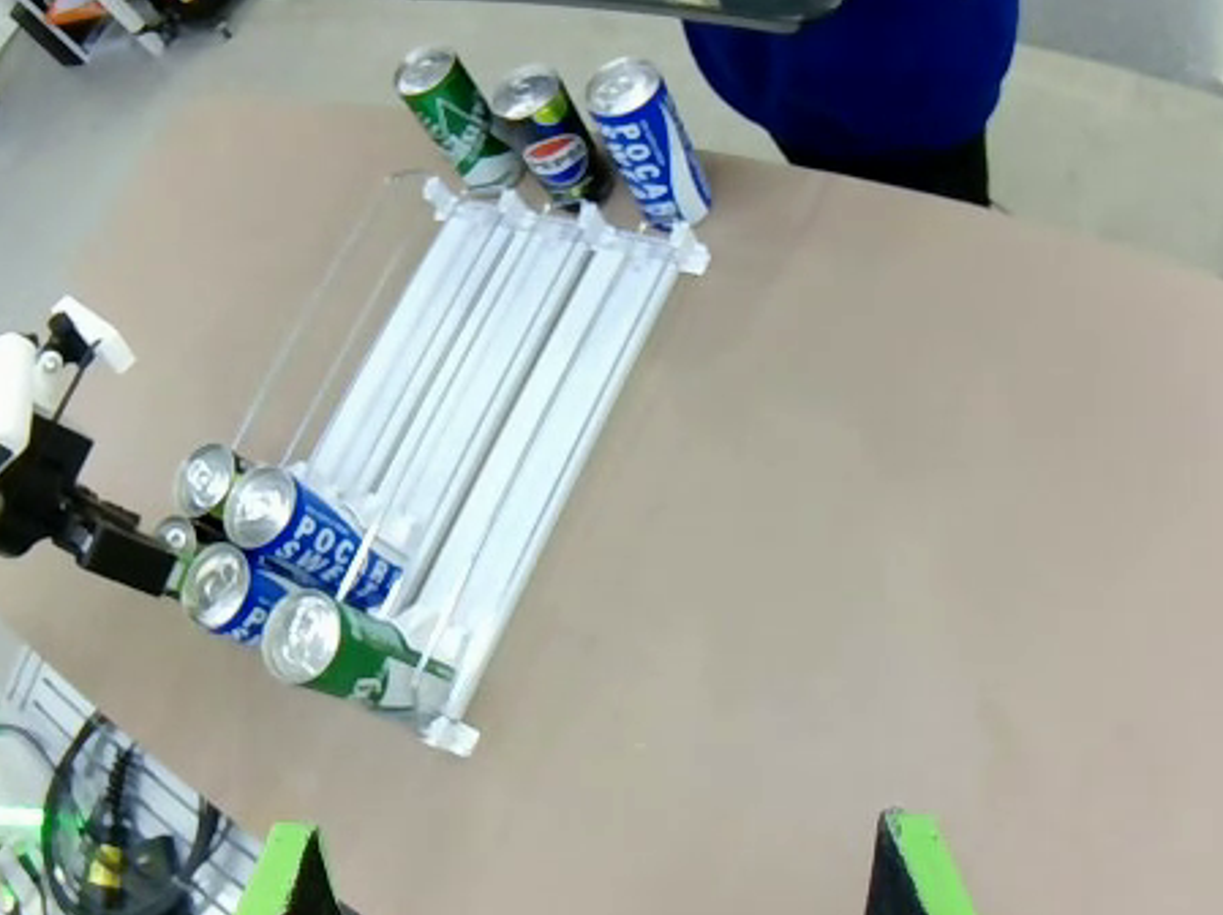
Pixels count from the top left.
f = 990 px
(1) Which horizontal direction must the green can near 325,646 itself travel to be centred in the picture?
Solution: right
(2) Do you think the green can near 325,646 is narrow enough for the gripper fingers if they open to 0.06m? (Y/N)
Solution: Y
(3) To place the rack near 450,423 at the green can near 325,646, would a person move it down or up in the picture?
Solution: down
